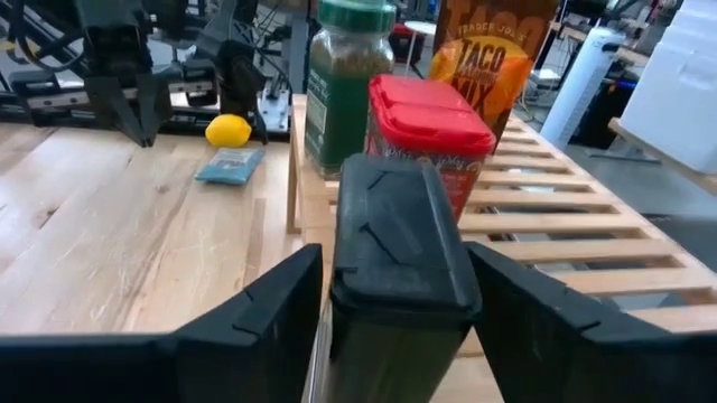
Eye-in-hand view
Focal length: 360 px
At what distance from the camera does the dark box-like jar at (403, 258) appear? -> 8.4 centimeters
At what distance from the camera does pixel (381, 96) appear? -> 16.7 centimeters
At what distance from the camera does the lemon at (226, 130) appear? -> 56.2 centimeters
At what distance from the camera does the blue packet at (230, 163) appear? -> 51.9 centimeters
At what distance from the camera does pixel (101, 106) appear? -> 34.6 centimeters
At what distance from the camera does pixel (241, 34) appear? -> 52.8 centimeters
